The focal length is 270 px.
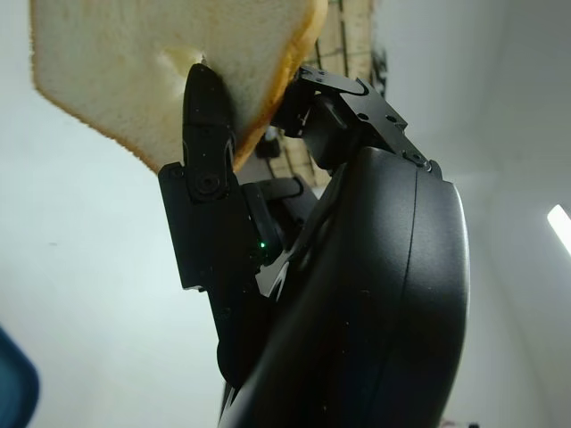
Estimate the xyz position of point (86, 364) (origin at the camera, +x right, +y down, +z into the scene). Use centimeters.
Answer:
(-18.1, 14.5, 25.0)

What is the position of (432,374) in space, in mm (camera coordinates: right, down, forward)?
(30, 32, 52)

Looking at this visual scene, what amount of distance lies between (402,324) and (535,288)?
140.08 inches

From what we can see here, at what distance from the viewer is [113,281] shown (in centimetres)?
29.4

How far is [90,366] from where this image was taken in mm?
253

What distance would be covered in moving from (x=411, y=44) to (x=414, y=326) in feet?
11.98

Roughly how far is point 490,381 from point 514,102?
2.82 meters

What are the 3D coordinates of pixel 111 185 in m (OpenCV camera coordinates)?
(-0.190, -0.028, 0.306)

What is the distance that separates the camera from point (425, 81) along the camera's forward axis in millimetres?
3158

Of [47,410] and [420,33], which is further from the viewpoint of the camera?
[420,33]

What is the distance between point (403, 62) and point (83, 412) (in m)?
3.71

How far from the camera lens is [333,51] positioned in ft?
9.35

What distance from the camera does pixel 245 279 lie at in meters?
0.07

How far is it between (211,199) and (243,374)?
46 millimetres

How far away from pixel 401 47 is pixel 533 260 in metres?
2.55

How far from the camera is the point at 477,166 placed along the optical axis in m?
3.12

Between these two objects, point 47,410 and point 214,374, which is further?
point 214,374

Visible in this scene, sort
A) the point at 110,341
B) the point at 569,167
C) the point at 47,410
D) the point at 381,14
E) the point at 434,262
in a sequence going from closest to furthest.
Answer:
1. the point at 434,262
2. the point at 47,410
3. the point at 110,341
4. the point at 569,167
5. the point at 381,14

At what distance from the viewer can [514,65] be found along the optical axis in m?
2.67

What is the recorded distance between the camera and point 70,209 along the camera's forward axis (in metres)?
0.25

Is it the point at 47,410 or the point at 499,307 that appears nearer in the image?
the point at 47,410

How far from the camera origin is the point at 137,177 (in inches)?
13.71

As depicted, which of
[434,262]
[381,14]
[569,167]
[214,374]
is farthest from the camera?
[381,14]
